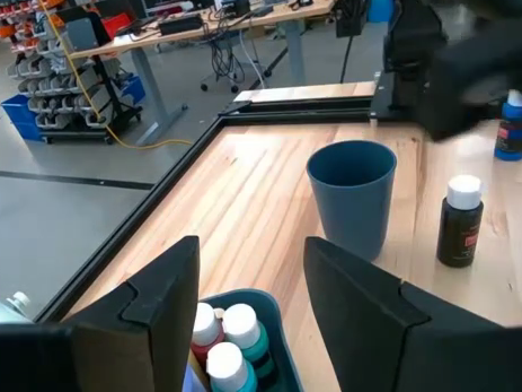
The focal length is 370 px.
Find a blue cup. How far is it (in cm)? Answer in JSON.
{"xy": [352, 197], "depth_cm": 35.0}
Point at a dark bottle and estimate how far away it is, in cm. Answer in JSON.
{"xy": [461, 220], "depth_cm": 35.2}
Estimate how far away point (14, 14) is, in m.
2.915
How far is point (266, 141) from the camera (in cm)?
72.5
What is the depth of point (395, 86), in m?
0.627
